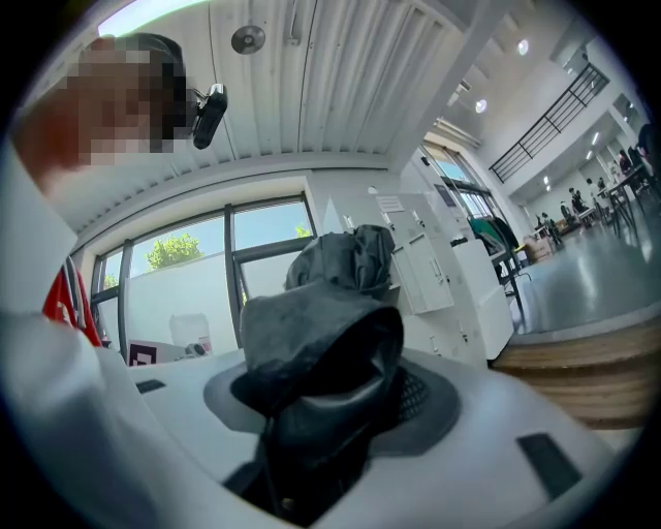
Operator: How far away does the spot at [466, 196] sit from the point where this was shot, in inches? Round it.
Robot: 114 in
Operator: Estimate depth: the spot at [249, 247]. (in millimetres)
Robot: 1536 mm
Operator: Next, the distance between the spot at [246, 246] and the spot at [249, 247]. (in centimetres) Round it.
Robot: 4 cm
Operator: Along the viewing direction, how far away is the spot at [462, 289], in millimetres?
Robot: 951 mm
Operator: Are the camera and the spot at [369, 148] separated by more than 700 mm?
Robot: yes
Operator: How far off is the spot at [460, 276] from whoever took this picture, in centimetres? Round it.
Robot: 98 cm
